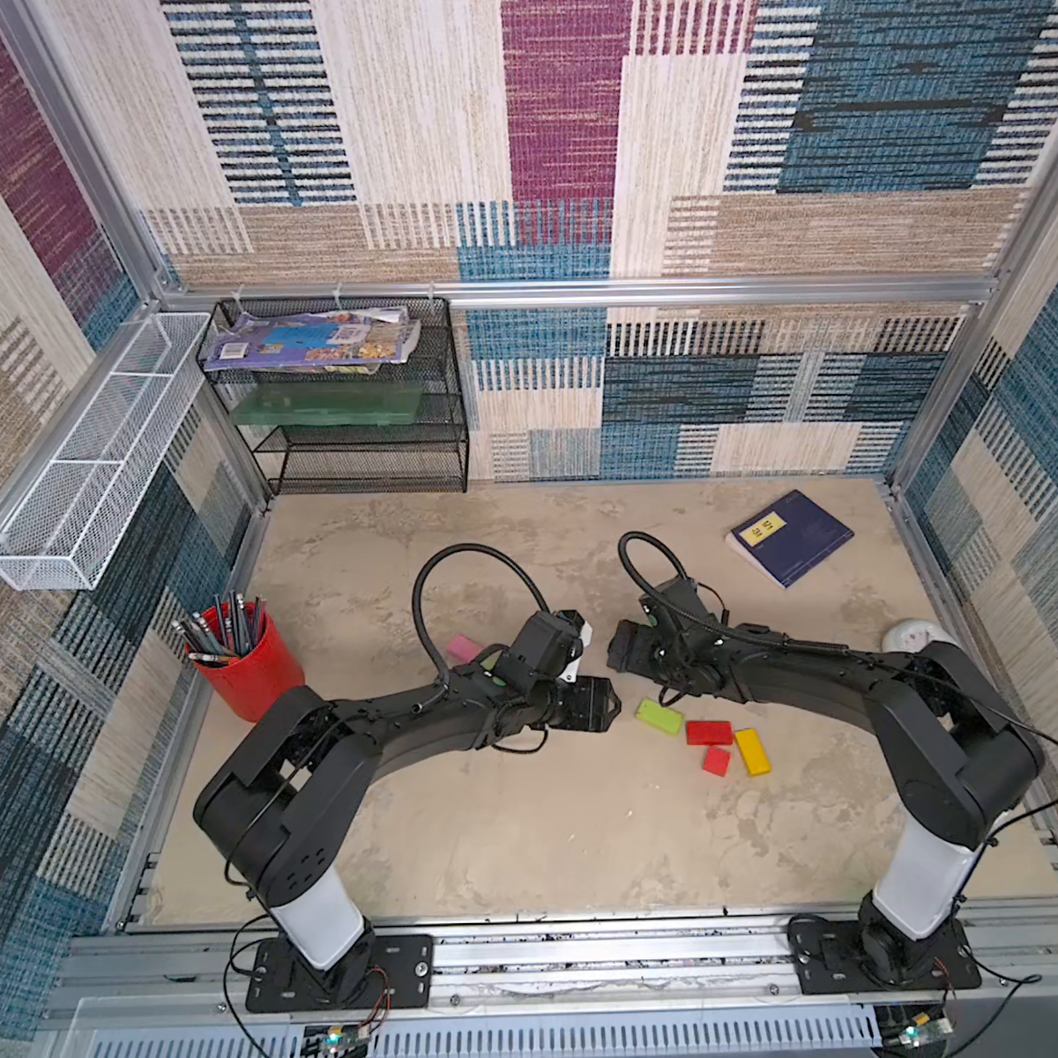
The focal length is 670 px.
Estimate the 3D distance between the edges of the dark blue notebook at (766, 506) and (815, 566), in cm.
13.2
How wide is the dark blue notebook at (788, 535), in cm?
17.3
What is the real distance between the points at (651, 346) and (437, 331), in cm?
33.7
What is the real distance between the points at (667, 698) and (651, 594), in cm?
19.3
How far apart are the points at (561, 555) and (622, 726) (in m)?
0.318
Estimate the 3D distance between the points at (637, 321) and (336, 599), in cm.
64.7
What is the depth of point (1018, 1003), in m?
0.723
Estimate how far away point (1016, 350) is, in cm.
95.9
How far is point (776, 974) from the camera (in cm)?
75.3
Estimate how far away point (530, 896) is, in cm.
80.2
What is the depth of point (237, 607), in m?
0.882
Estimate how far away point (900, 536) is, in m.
1.175
